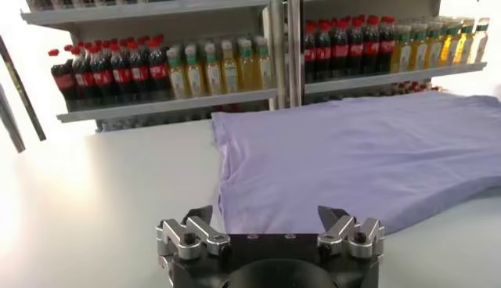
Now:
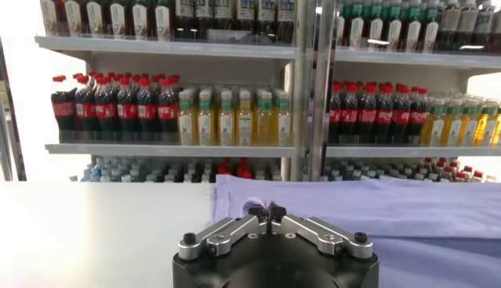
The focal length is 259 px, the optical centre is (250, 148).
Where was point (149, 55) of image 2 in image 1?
[130, 18]
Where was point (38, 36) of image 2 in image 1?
[24, 13]
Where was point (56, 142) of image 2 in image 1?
[66, 112]
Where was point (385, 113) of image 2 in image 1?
[356, 46]
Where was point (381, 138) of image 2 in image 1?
[355, 71]
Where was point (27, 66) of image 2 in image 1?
[11, 44]
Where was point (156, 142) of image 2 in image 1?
[154, 100]
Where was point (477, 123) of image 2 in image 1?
[441, 44]
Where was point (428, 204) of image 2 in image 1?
[367, 112]
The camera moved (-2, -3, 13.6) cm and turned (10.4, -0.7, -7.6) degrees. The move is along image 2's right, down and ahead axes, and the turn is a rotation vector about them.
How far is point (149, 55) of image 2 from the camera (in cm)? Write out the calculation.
In image 1: (130, 18)
Lens distortion: small
With the camera's turn undone = (130, 18) rotated by (-10.4, 0.7, 7.6) degrees = (156, 60)
Shift in x = 156 − 149 = 7 px, too small to triangulate
Depth ≈ 117.3 cm
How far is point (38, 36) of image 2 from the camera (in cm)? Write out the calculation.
In image 1: (24, 13)
Lens distortion: small
With the camera's turn undone = (24, 13) rotated by (-10.4, 0.7, 7.6) degrees = (62, 44)
Shift in x = 62 − 38 = 24 px
Pixels from centre = 62 − 250 = -188 px
Depth = (focal length × move right − pixels from centre × move ahead) ÷ shift = (259 × (-2) − (-188) × 13.6) ÷ 24 = (-518 − (-2556.8)) ÷ 24 = 2038.8 ÷ 24 = 85.0 cm
